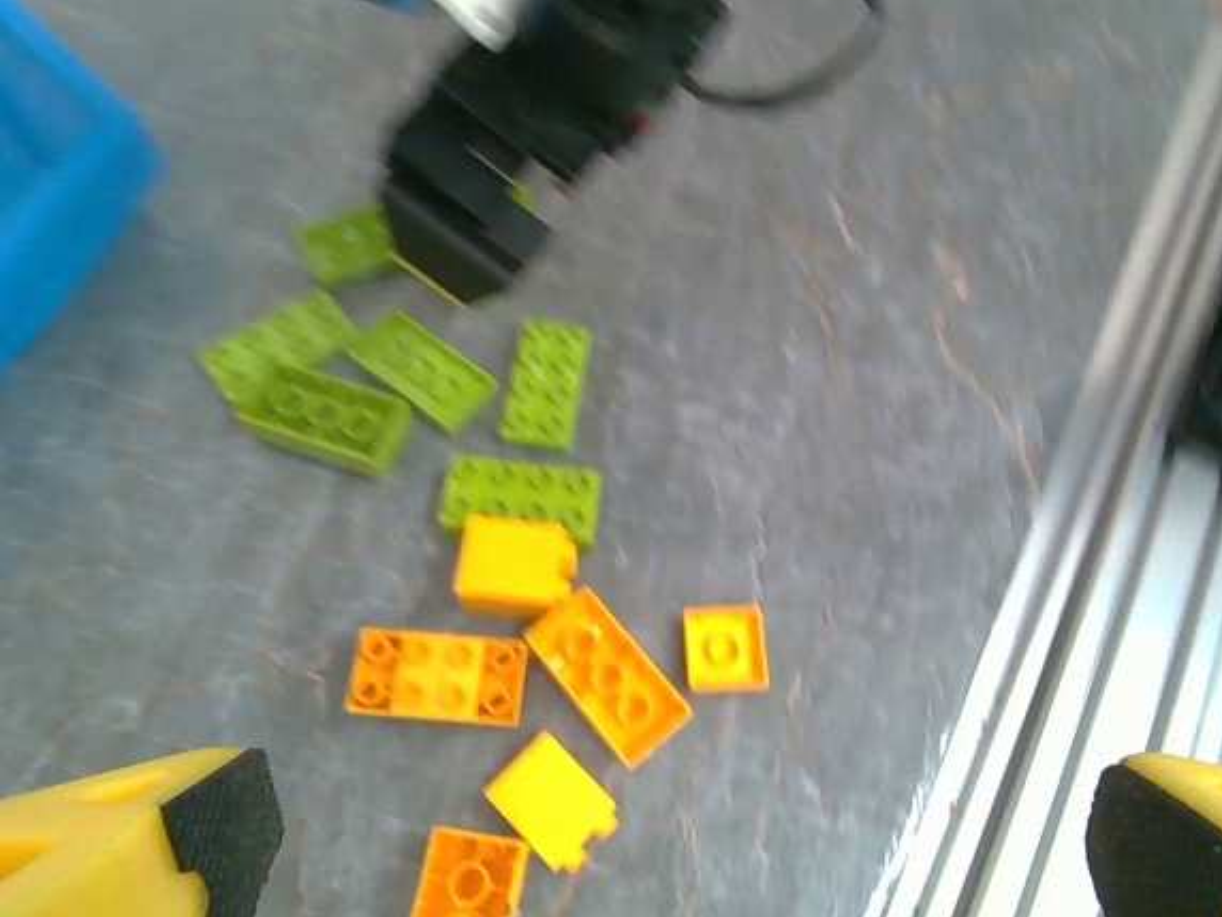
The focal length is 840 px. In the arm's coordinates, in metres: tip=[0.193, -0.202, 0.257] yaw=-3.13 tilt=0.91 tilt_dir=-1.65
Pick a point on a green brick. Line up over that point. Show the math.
Green brick: pixel (400, 353)
Where the gripper would land: (612, 860)
Error right in the image ≈ -0.106 m
Error up in the image ≈ 0.213 m
Image right, in the arm's axes = (cos(yaw), sin(yaw)) = (cos(-3.13), sin(-3.13)) = (-1.000, -0.012)
Image up, in the arm's axes = (-sin(yaw), cos(yaw)) = (0.012, -1.000)
Move = error right × image right + error up × image up = -0.106 × (-1.000, -0.012) + 0.213 × (0.012, -1.000) = (0.109, -0.212) m
Goal = tip + move = (0.193, -0.202) + (0.109, -0.212) = (0.302, -0.414) m
Length of the move = √(0.109² + (-0.212)²) = 0.238 m
Lined up to begin with (within 0.02 m)? 0.238 ≥ 0.02, so no
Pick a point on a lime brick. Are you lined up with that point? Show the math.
Lime brick: pixel (349, 424)
Where the gripper would land: (612, 860)
Error right in the image ≈ -0.119 m
Error up in the image ≈ 0.170 m
Image right, in the arm's axes = (cos(yaw), sin(yaw)) = (cos(-3.13), sin(-3.13)) = (-1.000, -0.012)
Image up, in the arm's axes = (-sin(yaw), cos(yaw)) = (0.012, -1.000)
Move = error right × image right + error up × image up = -0.119 × (-1.000, -0.012) + 0.170 × (0.012, -1.000) = (0.121, -0.169) m
Goal = tip + move = (0.193, -0.202) + (0.121, -0.169) = (0.314, -0.371) m
Length of the move = √(0.121² + (-0.169)²) = 0.208 m
Lined up (within 0.02 m)? 0.208 ≥ 0.02, so no
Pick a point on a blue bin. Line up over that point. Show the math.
Blue bin: pixel (77, 154)
Where the gripper would land: (612, 860)
Error right in the image ≈ -0.242 m
Error up in the image ≈ 0.275 m
Image right, in the arm's axes = (cos(yaw), sin(yaw)) = (cos(-3.13), sin(-3.13)) = (-1.000, -0.012)
Image up, in the arm's axes = (-sin(yaw), cos(yaw)) = (0.012, -1.000)
Move = error right × image right + error up × image up = -0.242 × (-1.000, -0.012) + 0.275 × (0.012, -1.000) = (0.245, -0.272) m
Goal = tip + move = (0.193, -0.202) + (0.245, -0.272) = (0.438, -0.474) m
Length of the move = √(0.245² + (-0.272)²) = 0.366 m
Lined up to begin with (within 0.02 m)? 0.366 ≥ 0.02, so no
